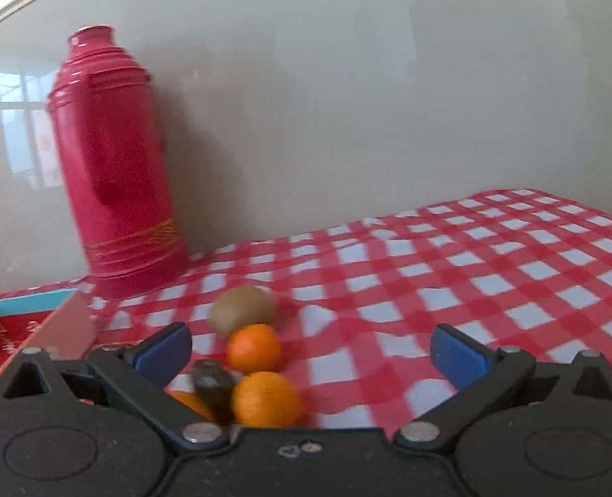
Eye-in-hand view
Operator: Depth of the spot at pixel (574,126) from the viewer?
Robot: 0.558 m
Operator: Depth of the spot at pixel (38,73) from the viewer?
Robot: 0.470 m
Operator: Depth of the spot at pixel (493,0) from the viewer?
Robot: 0.481 m
Operator: Depth of the spot at pixel (184,20) from the viewer?
Robot: 0.473 m
Operator: Depth of the spot at pixel (168,222) from the viewer?
Robot: 0.466 m
Operator: Depth of the spot at pixel (362,107) from the viewer?
Robot: 0.535 m
Operator: Between the spot at pixel (362,107) and the spot at pixel (38,73), how far is it?
Robot: 0.571 m
Operator: Estimate the distance between the camera and the spot at pixel (280,64).
Robot: 0.507 m
